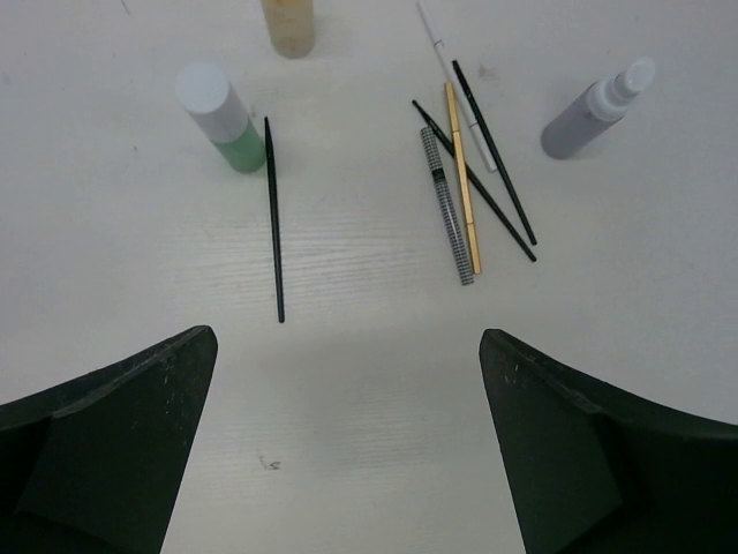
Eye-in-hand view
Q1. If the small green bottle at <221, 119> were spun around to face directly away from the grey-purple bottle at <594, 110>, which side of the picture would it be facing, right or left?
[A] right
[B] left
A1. B

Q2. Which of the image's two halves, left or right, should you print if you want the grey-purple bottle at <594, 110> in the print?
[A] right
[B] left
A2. A

